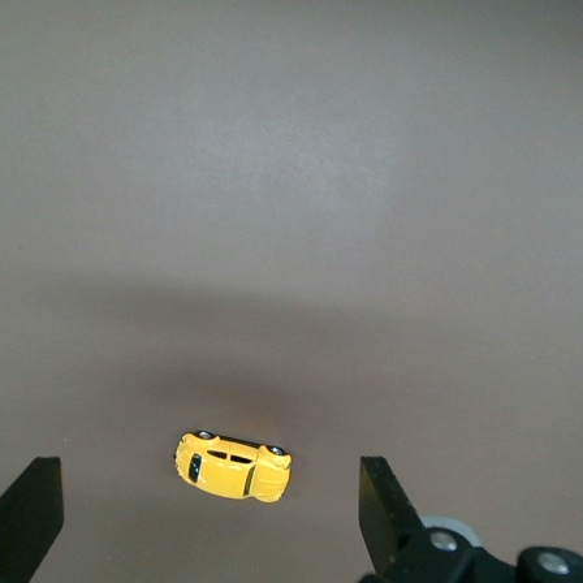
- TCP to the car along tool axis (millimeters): 265
